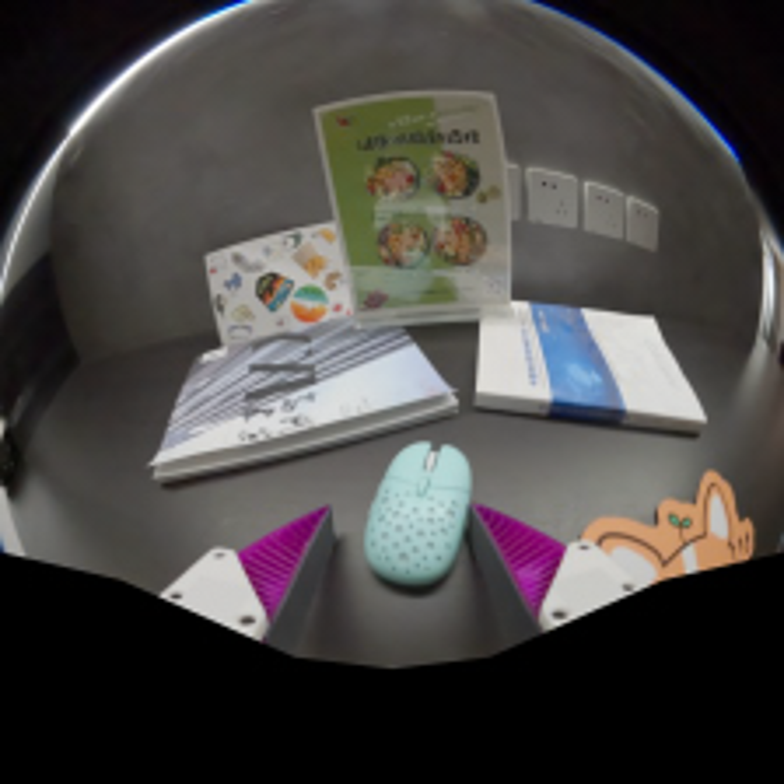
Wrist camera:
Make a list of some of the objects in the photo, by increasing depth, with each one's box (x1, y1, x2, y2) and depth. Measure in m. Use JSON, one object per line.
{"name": "light blue computer mouse", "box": [364, 441, 472, 584], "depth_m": 0.143}
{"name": "green food menu sign", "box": [315, 91, 511, 322], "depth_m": 0.291}
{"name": "white and blue book", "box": [476, 301, 707, 434], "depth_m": 0.292}
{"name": "gray and white book", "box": [150, 318, 458, 483], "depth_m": 0.312}
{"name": "white wall socket", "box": [584, 182, 626, 238], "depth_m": 0.330}
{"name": "white wall socket", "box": [525, 168, 578, 228], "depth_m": 0.335}
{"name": "white sticker-patterned card", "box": [206, 224, 354, 346], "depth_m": 0.402}

